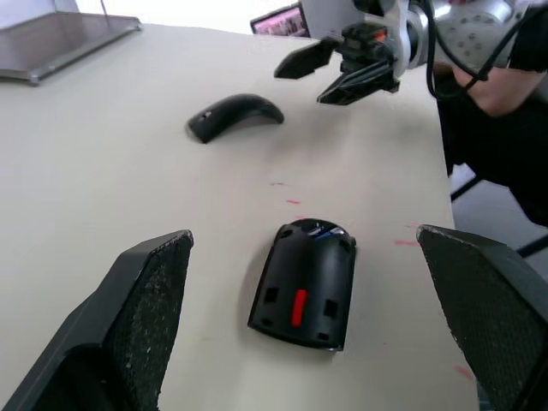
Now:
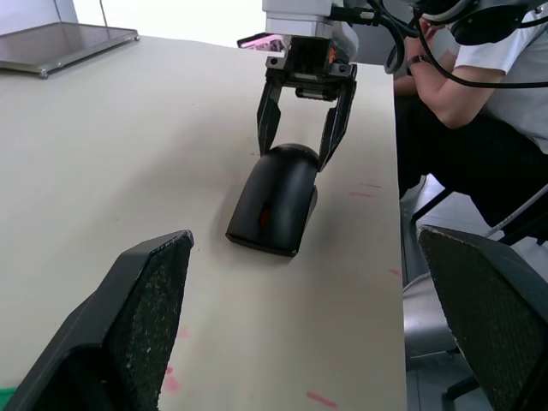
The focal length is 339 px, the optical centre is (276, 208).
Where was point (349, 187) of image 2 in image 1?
[395, 233]
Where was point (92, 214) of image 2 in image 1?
[86, 281]
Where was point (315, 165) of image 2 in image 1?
moved
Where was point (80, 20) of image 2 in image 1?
[77, 9]
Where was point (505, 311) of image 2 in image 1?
on the gripper
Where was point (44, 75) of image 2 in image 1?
[35, 82]
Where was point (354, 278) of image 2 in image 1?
[415, 381]
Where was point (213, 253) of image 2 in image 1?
[234, 343]
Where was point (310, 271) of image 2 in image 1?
[357, 370]
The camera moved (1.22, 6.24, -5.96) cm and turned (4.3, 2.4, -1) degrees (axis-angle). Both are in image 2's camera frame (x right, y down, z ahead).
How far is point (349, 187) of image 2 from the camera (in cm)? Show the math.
In image 1: (395, 233)
Lens distortion: small
Corrected for the turn = (395, 233) rotated by (-4.3, -2.4, 1) degrees = (380, 260)
Disparity in y = 260 − 187 = 73 px
Pixels from centre = 260 − 208 = 52 px
Depth = (focal length × move down − pixels from centre × move ahead) ÷ disparity = (339 × 6.24 − 52 × (-5.96)) ÷ 73 = (2115.36 − (-309.92)) ÷ 73 = 2425.28 ÷ 73 = 33.2 cm
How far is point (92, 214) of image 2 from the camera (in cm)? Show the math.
In image 1: (86, 281)
Lens distortion: small
Corrected for the turn = (86, 281) rotated by (-4.3, -2.4, 1) degrees = (61, 307)
Disparity in y = 307 − 214 = 93 px
Pixels from centre = 307 − 208 = 99 px
Depth = (focal length × move down − pixels from centre × move ahead) ÷ disparity = (339 × 6.24 − 99 × (-5.96)) ÷ 93 = (2115.36 − (-590.04)) ÷ 93 = 2705.4 ÷ 93 = 29.1 cm
